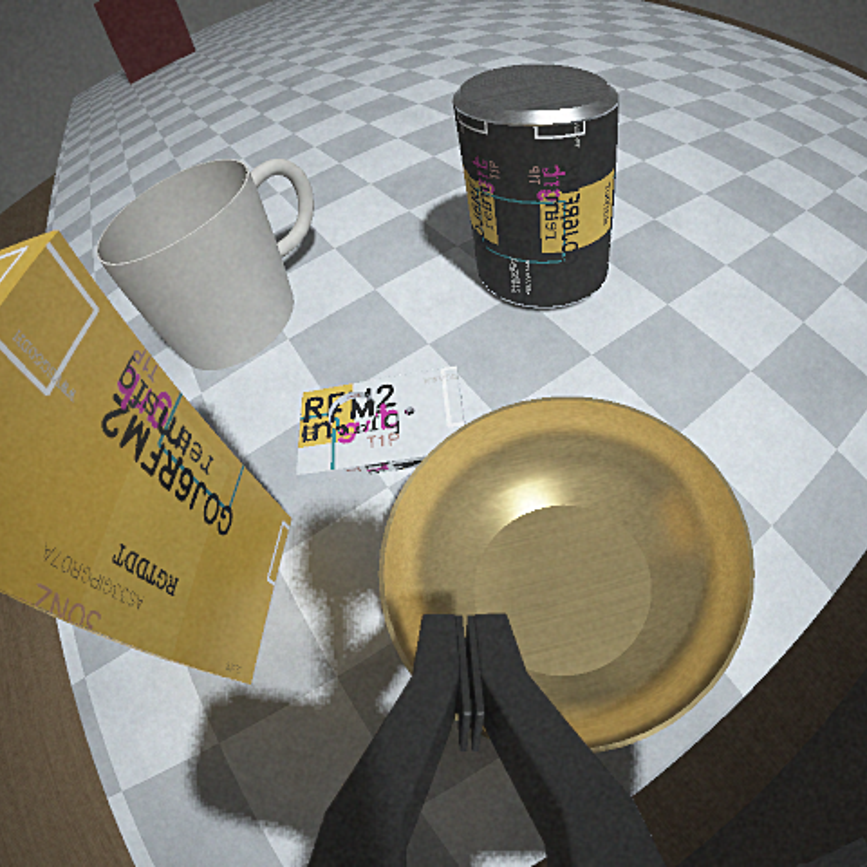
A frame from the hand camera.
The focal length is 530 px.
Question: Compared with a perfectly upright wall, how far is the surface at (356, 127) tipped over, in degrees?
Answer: 90

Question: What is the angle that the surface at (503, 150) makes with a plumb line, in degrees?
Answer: 0

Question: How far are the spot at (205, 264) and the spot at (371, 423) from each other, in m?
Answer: 0.109

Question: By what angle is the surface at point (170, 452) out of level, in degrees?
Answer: 90

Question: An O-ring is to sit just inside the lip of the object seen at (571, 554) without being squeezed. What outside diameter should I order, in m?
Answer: 0.119

